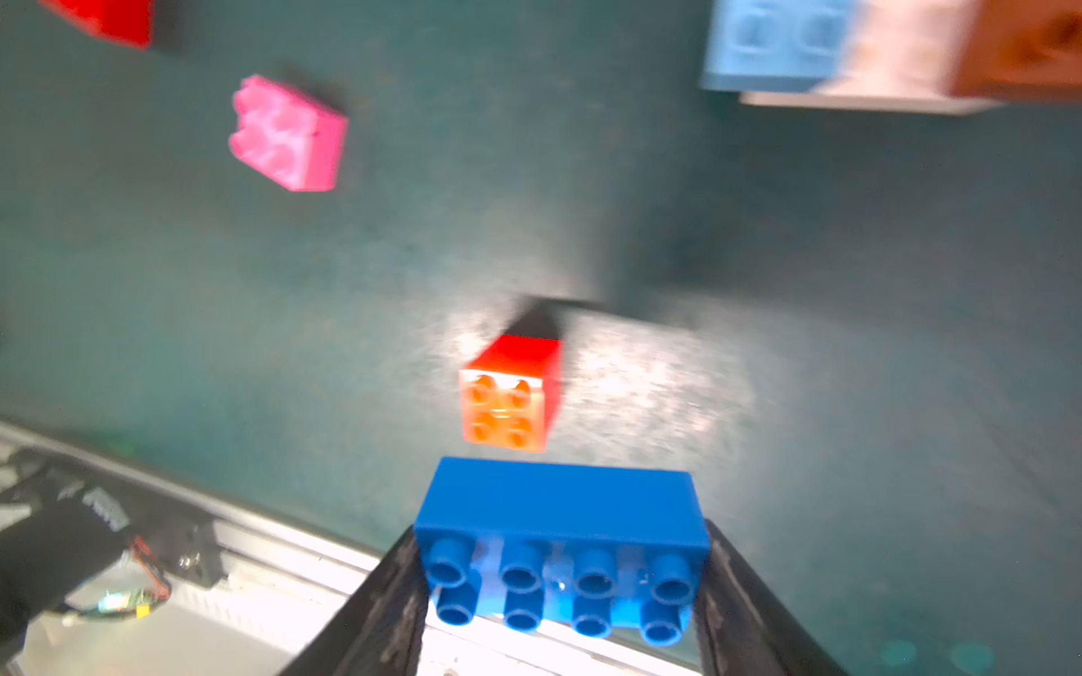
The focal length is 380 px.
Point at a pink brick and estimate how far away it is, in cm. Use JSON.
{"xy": [286, 134], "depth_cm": 16.1}
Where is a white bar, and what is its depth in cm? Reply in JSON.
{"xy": [867, 100], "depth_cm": 11.9}
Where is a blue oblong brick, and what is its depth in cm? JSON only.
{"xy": [557, 503], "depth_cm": 8.0}
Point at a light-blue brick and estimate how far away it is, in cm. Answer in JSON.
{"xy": [772, 47], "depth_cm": 9.6}
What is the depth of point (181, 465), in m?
0.289
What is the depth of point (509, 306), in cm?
18.2
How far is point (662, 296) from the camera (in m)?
0.163
